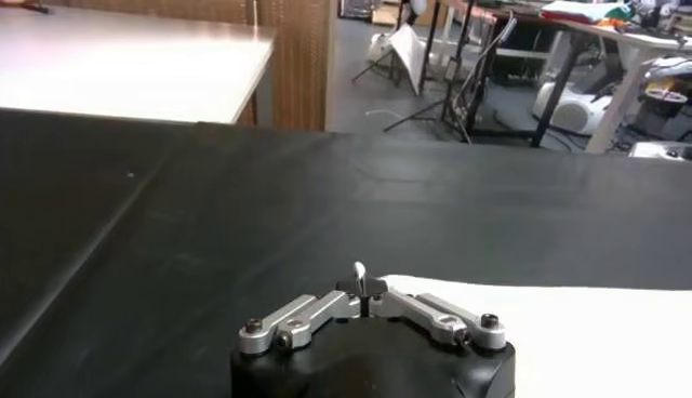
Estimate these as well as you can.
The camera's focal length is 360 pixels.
closer to camera: the spot at (402, 191) or the spot at (431, 69)? the spot at (402, 191)
closer to camera: the spot at (280, 121) or the spot at (26, 358)? the spot at (26, 358)
closer to camera: the spot at (673, 225) or the spot at (66, 248)? the spot at (66, 248)
Say the depth of the spot at (531, 85). [millimeters] 3510 millimeters
What is the distance between the spot at (26, 358) and the spot at (66, 248), measured point to point (millimeters)? 80 millimeters
